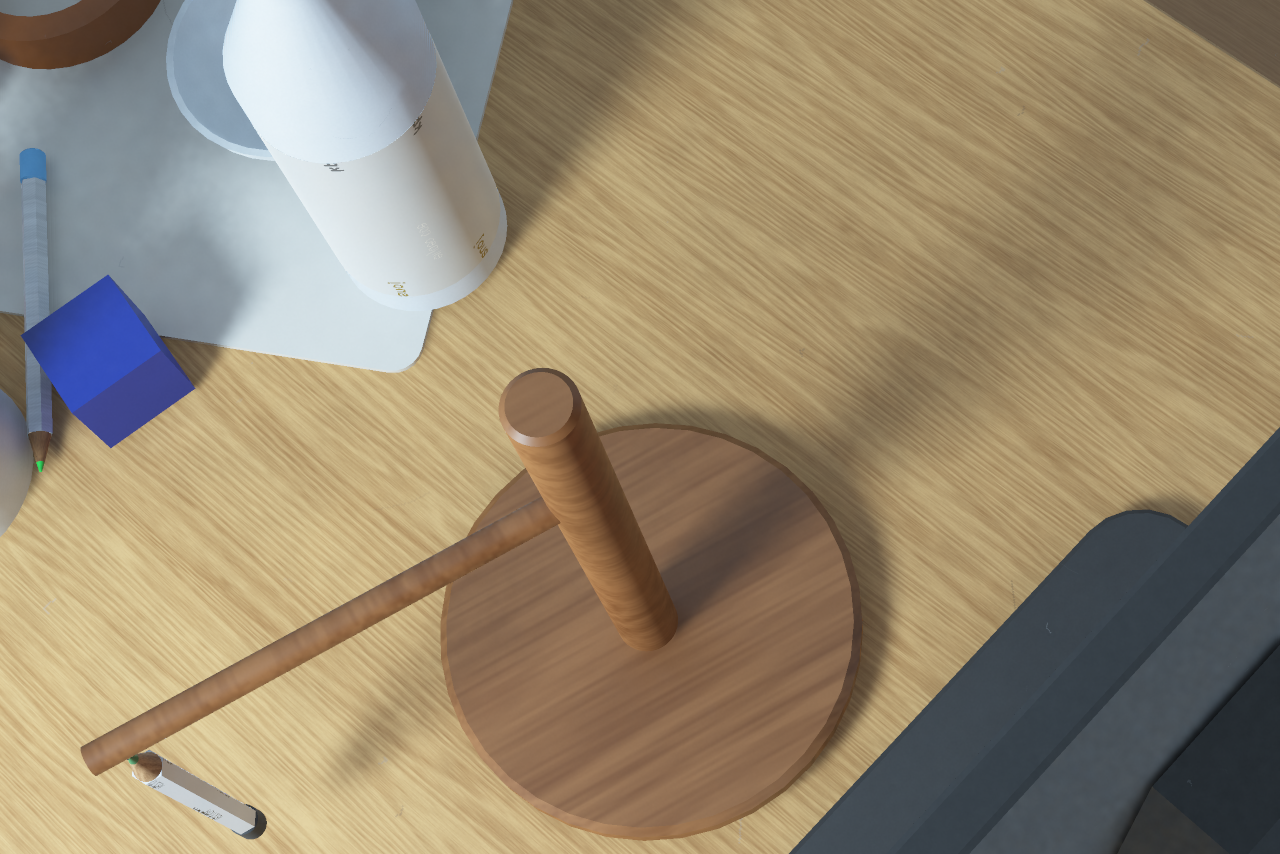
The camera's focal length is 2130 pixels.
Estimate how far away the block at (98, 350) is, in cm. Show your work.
Physical size ~ 5.7 cm
Endpoints: (66, 303), (148, 421)
Size in the image = sqrt((148 - 66)**2 + (421 - 303)**2) = 144 px
Distance = focal length * physical size / size in the image = 2130 * 5.7 / 144 = 84.3 cm
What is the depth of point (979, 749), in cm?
76.0
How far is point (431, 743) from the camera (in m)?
0.797
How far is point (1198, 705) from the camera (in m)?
0.439
